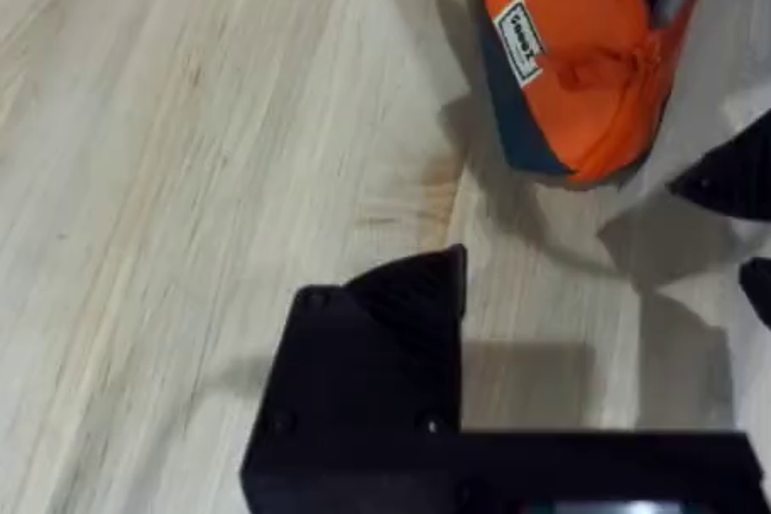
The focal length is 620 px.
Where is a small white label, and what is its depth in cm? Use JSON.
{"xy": [514, 24], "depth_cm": 28.5}
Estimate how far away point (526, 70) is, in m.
0.285
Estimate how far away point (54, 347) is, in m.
0.285
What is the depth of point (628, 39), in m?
0.241
